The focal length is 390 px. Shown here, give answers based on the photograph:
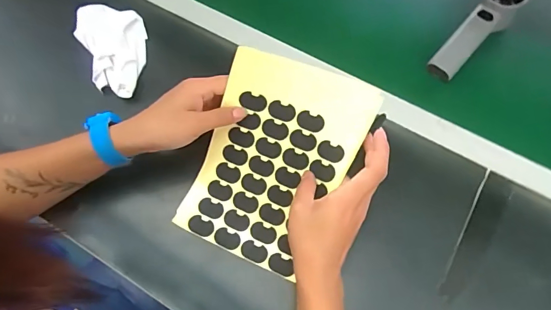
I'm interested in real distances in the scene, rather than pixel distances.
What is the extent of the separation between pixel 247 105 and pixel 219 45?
0.144 metres

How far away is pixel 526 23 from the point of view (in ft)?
1.724

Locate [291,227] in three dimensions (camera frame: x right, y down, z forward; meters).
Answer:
(0.014, 0.066, 0.360)

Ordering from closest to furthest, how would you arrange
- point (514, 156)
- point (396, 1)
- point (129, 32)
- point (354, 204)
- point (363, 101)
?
point (354, 204) → point (363, 101) → point (514, 156) → point (129, 32) → point (396, 1)

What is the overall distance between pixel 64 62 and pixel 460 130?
0.573m

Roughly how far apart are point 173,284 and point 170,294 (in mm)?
10

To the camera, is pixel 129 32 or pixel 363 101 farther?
pixel 129 32

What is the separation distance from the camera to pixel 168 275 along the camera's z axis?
1.400 feet

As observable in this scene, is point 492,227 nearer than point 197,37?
Yes

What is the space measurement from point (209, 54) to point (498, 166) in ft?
1.241

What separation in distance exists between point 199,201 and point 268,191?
0.264 feet

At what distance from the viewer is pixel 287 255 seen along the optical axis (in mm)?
417

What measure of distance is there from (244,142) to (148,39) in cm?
22.0

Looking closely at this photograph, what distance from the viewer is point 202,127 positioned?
393mm

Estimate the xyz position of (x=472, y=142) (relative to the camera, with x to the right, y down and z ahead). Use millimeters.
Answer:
(226, -14, 453)

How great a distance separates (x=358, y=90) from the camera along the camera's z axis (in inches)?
15.68

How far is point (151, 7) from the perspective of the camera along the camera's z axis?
0.554 m

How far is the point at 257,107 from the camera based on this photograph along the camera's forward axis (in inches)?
16.63

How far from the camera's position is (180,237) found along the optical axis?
0.445 metres

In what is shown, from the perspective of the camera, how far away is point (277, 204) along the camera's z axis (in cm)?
43.1

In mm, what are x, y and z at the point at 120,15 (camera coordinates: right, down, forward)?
(-208, -188, 529)

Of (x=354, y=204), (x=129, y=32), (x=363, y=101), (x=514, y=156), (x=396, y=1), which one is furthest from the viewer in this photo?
(x=396, y=1)

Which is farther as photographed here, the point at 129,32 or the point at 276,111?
the point at 129,32
